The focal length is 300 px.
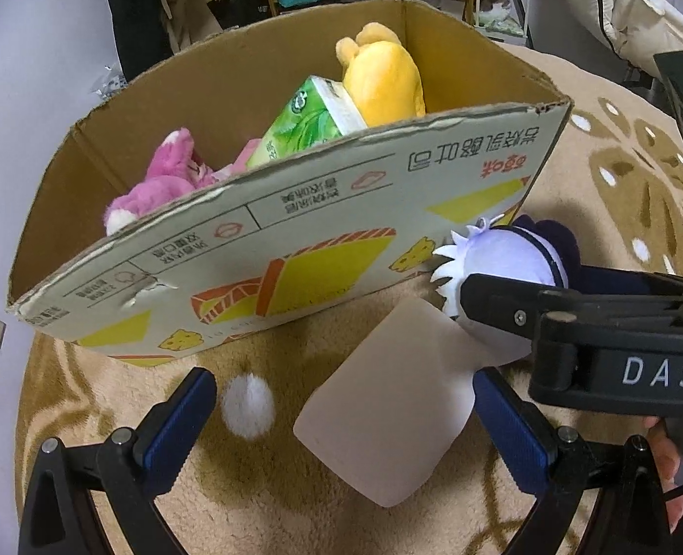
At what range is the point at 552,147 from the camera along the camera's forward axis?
3.80 inches

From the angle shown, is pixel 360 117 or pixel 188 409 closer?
pixel 188 409

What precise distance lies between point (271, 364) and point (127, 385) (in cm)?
11.2

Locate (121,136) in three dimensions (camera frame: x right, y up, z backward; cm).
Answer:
(-15.4, 9.9, -15.3)

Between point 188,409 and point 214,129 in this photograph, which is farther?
point 214,129

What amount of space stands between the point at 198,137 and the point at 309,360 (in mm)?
172

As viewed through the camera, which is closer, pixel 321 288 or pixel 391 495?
pixel 391 495

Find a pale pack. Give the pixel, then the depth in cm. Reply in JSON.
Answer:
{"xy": [388, 404], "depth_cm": 9.8}

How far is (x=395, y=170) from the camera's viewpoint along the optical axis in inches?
3.30

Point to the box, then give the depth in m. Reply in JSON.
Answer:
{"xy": [299, 236], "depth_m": 0.098}

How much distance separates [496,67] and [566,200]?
0.134 m

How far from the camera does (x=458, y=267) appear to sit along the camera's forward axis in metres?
0.128

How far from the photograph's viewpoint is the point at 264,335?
0.166 metres

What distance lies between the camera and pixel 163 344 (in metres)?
0.136

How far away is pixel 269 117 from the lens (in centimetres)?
19.3

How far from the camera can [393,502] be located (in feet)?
0.265

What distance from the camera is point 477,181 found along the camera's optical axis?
0.338 feet

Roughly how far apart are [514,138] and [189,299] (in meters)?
0.134

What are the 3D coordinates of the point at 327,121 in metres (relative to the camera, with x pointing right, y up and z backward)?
(-0.006, 0.068, -0.121)
